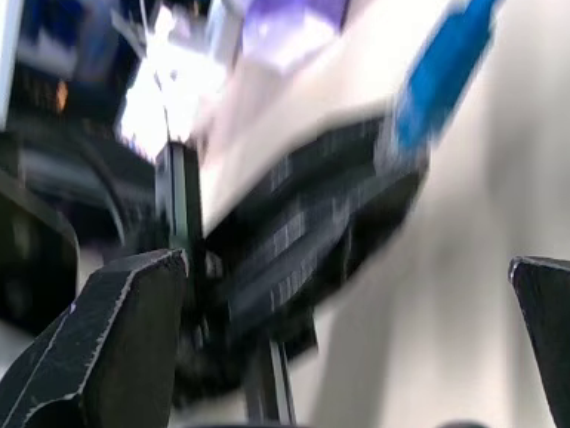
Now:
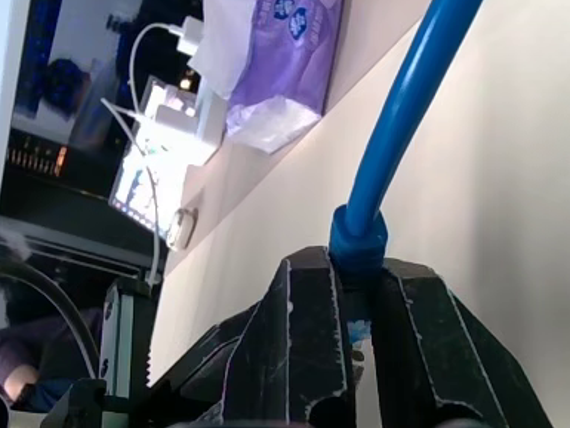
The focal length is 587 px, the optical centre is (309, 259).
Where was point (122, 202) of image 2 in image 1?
[128, 139]
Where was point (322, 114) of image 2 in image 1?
[340, 31]
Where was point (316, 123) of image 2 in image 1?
[334, 41]
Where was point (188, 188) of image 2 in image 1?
[197, 119]
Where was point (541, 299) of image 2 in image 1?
[560, 186]
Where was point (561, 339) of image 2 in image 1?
out of view
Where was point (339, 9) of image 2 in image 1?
out of view
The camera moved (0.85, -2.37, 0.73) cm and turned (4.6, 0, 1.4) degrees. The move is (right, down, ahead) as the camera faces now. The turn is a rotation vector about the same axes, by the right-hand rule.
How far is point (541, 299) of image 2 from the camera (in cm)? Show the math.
Match in image 1: (560, 186)
Lens distortion: small
Corrected for the turn = (560, 186) rotated by (-4.6, 0, -1.4) degrees = (557, 227)
Disparity in y = 227 - 299 = -72 px
Pixels from centre = 227 - 259 = -32 px
Depth = (focal length * move down - pixels from centre * move ahead) / disparity = (587 * (-2.37) - (-32) * 0.73) / (-72) = (-1391.19 - (-23.36)) / (-72) = -1367.83 / (-72) = 19.0 cm
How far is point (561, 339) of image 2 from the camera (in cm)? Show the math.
Match in image 1: out of view, so can't triangulate
Depth: about 17.6 cm
